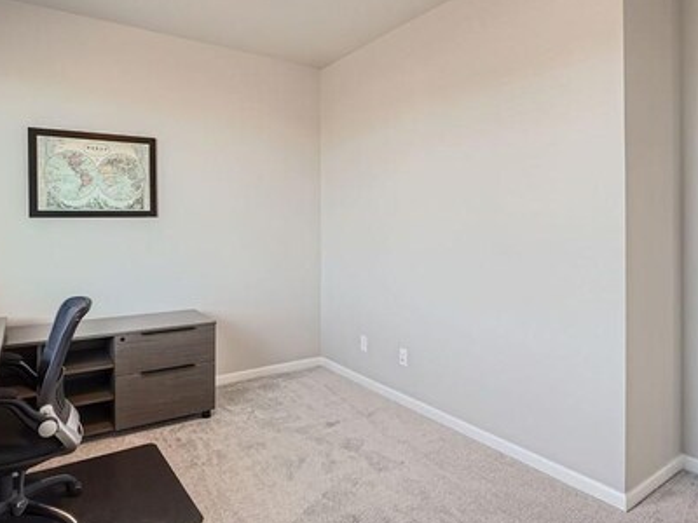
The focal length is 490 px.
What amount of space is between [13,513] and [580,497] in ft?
8.07

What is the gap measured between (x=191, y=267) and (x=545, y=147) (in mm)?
2594

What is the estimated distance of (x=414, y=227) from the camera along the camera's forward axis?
3.37 m

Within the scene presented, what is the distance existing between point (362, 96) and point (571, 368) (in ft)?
8.03

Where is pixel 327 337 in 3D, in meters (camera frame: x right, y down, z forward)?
(-0.19, 0.65, 4.37)

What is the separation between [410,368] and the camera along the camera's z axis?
137 inches

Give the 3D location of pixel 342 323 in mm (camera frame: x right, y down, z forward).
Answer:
(-55, 502, 4166)

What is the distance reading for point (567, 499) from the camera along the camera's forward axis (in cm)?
240

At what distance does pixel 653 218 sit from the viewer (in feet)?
7.79

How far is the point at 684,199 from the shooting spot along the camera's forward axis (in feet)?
8.36

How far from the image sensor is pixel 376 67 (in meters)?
3.62

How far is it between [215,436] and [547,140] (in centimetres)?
252

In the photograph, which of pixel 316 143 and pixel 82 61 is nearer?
pixel 82 61

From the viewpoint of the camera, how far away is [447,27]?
3.00 m

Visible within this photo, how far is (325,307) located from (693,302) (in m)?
2.67

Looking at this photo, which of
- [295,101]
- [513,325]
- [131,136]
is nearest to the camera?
[513,325]

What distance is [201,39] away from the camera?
11.7 feet

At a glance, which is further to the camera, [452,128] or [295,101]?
[295,101]

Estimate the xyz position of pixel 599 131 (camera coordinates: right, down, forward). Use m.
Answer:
(1.16, -0.61, 2.27)

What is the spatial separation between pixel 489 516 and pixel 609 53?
7.00ft

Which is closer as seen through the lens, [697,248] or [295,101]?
[697,248]

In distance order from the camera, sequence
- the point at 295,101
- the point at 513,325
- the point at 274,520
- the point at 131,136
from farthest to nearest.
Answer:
the point at 295,101, the point at 131,136, the point at 513,325, the point at 274,520

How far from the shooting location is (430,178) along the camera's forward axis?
321 cm
